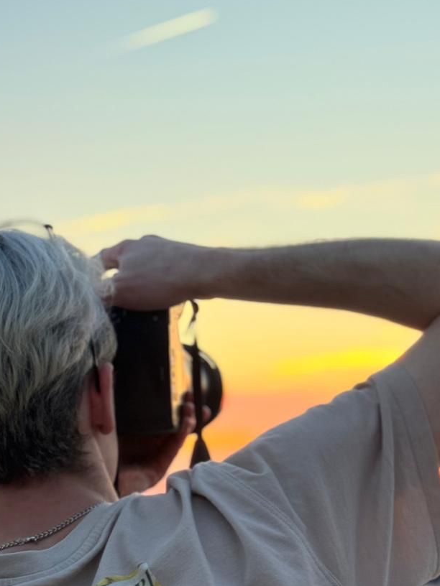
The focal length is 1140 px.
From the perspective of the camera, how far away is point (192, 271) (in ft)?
5.80

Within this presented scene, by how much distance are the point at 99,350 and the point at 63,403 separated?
0.11 meters

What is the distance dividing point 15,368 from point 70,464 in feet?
0.52

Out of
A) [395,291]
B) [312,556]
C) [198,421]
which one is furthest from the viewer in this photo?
[198,421]

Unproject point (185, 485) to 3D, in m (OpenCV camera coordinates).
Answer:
(-0.04, 0.25, 1.45)

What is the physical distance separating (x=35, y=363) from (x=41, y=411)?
0.07 meters

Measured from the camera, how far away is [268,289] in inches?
69.7

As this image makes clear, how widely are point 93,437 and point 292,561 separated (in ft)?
1.21

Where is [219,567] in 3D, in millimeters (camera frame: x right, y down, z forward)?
(-1, 330, 1352)

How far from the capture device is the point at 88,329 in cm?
155

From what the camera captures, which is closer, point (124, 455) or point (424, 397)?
point (424, 397)

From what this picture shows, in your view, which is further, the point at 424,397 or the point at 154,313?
the point at 154,313

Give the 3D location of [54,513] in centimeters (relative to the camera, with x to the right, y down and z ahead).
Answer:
(-22, 29, 150)

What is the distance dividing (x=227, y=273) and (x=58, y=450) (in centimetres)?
41

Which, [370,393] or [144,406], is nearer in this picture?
[370,393]

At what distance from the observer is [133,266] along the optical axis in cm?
180

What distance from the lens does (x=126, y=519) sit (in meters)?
1.42

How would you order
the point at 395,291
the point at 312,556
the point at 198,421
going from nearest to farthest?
1. the point at 312,556
2. the point at 395,291
3. the point at 198,421

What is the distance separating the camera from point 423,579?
4.76ft

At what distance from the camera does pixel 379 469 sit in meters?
1.45

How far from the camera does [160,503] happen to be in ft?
4.75

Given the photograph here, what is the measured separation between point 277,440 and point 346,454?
9 centimetres

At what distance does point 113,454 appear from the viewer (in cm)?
166
